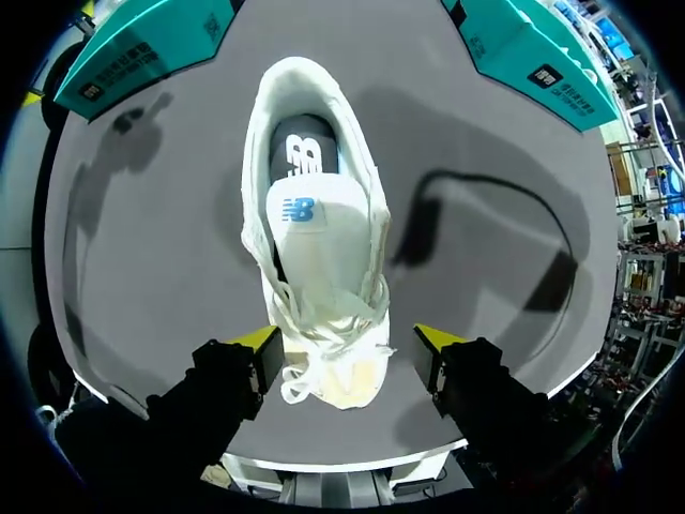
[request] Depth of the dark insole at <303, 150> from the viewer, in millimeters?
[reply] ~141 mm
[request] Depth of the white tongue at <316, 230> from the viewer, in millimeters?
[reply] ~114 mm
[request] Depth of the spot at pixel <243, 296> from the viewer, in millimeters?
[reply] ~215 mm
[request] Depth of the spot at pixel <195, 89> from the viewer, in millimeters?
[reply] ~200 mm
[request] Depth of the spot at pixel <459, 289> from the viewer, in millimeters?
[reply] ~236 mm
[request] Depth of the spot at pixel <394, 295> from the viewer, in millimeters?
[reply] ~229 mm
